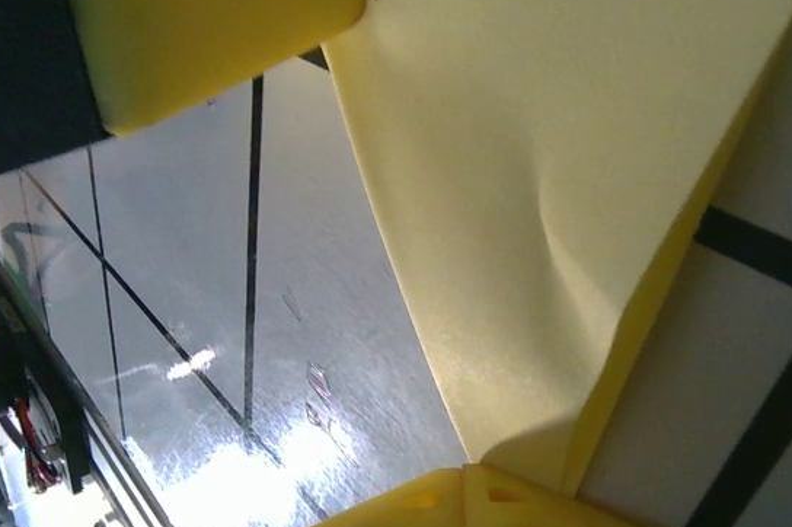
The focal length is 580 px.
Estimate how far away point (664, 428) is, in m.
0.068
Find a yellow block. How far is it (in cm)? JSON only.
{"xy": [182, 12], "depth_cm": 6.2}
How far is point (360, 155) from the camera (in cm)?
9.1
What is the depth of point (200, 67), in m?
0.066
